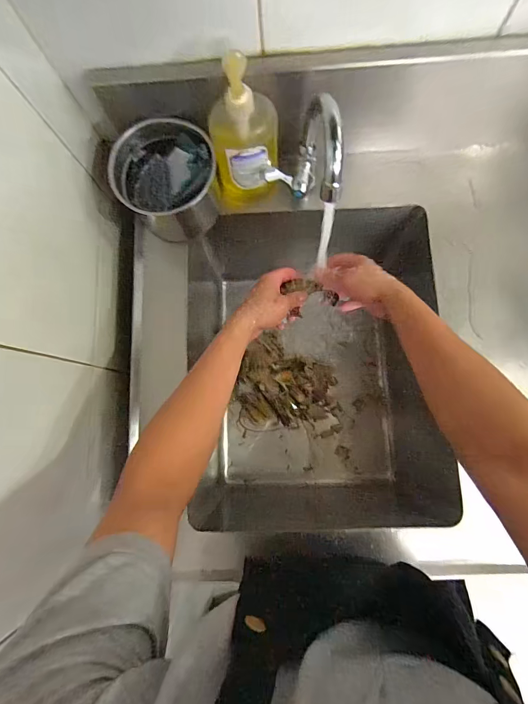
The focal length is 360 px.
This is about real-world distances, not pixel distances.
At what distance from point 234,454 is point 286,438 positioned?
0.13 meters

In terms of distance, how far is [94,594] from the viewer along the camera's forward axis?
0.24 metres

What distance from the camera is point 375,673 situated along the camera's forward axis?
0.23 metres

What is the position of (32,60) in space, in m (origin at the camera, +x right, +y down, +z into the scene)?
(-0.284, -0.358, 0.438)

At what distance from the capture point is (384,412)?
0.83 m

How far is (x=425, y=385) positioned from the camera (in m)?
0.40

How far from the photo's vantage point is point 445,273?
1.901 feet

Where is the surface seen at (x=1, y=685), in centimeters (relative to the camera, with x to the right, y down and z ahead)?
(-13.1, 16.7, 17.9)

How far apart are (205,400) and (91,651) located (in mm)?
247

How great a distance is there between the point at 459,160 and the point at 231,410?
26.11 inches

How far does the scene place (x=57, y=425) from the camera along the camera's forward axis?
1.514 feet

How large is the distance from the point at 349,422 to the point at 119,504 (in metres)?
0.61

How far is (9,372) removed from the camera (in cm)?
38.6

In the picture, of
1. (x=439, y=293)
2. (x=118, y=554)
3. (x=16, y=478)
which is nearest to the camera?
(x=118, y=554)

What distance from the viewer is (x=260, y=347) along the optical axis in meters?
0.86

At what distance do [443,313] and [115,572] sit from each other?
0.56m

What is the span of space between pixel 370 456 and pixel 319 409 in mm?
155

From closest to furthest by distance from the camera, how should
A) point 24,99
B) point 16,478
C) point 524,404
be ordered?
point 524,404, point 16,478, point 24,99

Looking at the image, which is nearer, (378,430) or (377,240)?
(377,240)

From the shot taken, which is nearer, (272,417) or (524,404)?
(524,404)

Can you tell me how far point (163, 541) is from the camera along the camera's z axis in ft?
1.08

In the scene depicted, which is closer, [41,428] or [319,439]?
[41,428]

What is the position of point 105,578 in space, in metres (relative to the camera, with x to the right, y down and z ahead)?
(-0.111, 0.159, 0.250)
